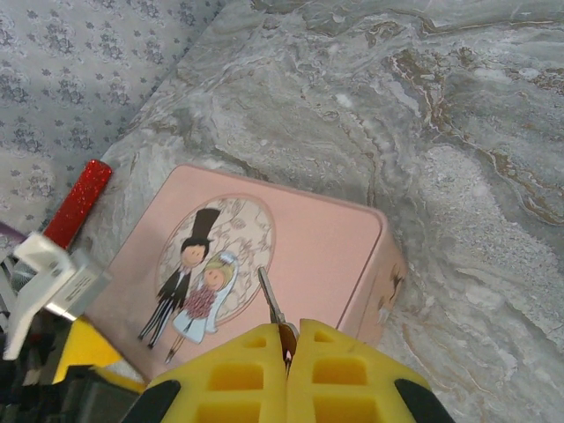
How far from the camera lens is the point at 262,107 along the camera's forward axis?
1.619 feet

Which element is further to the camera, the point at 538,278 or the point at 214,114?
the point at 214,114

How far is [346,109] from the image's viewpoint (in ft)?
1.358

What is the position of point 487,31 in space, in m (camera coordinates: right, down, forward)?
(0.224, -0.198, 0.373)

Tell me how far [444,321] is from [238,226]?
0.575 ft

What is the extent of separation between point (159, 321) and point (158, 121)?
442mm

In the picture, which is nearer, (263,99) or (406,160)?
(406,160)

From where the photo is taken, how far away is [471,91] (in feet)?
1.134

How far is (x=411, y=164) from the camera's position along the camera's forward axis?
0.336 metres

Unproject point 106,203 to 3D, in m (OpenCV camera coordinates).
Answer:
(-0.291, -0.014, 0.563)

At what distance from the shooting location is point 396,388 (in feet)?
0.197

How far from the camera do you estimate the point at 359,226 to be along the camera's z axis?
23.0 centimetres

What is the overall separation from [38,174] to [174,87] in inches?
11.76

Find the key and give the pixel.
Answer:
(270, 301)

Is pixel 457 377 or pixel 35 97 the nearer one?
pixel 457 377

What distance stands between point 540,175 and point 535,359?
0.470 ft

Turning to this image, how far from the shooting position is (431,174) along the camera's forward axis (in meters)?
0.321

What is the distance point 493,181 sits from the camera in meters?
0.291
